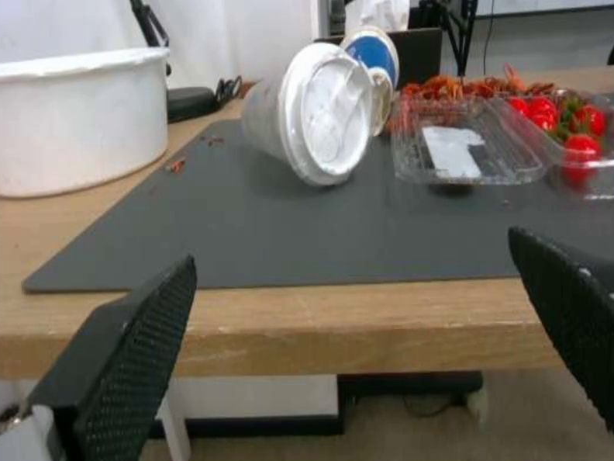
| depth to the surface at x=314, y=338 | 0.187 m |
| front-most of the surface at x=141, y=401, the surface at x=448, y=427 | the surface at x=141, y=401 |
| the surface at x=12, y=268 depth from viewpoint | 0.277 m |
